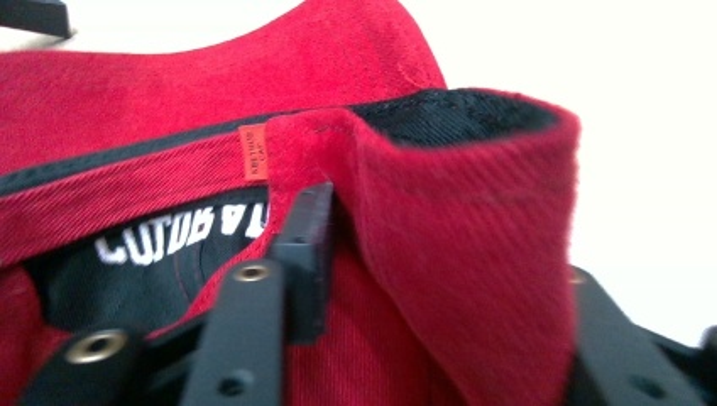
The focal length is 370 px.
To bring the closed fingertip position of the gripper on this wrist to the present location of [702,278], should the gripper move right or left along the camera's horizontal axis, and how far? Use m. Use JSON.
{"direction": "right", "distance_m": 0.088}

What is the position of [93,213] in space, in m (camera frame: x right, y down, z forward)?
(-0.091, 0.004, 0.125)

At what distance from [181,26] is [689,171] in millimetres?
253

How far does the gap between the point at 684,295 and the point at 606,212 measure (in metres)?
0.03

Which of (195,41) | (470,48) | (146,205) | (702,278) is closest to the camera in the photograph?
(702,278)

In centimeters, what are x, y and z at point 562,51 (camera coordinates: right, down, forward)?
(8.3, -6.1, 14.8)

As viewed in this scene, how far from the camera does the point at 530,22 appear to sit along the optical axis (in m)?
0.16

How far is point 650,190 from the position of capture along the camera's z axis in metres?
0.12

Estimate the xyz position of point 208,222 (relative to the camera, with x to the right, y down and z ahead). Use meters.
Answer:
(-0.052, 0.007, 0.129)

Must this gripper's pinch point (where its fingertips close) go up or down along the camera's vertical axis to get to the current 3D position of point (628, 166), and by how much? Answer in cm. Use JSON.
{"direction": "up", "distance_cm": 1.9}

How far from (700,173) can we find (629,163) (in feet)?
0.06

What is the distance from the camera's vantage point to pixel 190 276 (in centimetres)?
11.7

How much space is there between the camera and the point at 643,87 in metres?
0.13

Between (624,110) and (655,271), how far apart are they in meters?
0.06

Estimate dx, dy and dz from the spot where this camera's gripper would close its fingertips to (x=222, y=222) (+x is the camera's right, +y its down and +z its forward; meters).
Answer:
(-0.056, 0.000, 0.015)

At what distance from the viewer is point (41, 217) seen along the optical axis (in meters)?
0.12

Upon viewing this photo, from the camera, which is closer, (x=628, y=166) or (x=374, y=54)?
(x=628, y=166)

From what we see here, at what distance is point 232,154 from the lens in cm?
13.0

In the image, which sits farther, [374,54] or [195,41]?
[195,41]

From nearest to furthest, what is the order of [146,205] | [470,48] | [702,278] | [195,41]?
[702,278], [146,205], [470,48], [195,41]

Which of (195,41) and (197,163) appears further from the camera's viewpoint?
(195,41)

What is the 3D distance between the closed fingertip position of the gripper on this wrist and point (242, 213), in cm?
5.1

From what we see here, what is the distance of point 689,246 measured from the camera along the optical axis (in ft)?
0.35

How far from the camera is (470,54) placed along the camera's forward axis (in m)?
0.16

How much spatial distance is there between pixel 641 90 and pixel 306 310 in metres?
0.14

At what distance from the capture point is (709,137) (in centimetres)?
12.0

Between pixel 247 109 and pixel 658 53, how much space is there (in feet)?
0.55
